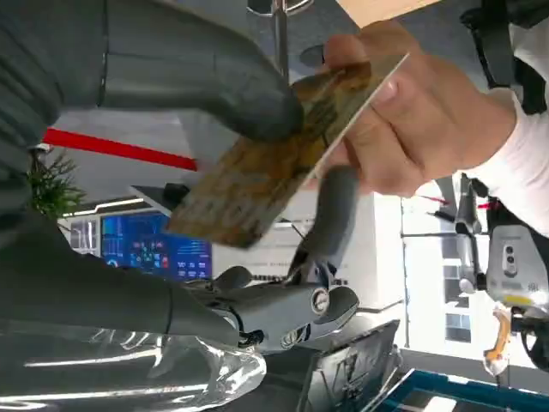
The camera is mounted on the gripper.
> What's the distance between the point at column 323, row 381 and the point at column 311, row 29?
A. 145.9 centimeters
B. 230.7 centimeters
B. 230.7 centimeters
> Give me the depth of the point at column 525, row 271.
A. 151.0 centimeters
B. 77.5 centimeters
A. 151.0 centimeters
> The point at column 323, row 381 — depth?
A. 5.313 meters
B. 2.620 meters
B. 2.620 meters
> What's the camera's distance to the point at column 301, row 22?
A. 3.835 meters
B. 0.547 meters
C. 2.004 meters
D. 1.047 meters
C. 2.004 meters
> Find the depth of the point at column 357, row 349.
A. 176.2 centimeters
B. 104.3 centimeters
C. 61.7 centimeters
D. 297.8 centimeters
D. 297.8 centimeters
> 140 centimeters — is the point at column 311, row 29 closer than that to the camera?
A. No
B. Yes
A. No
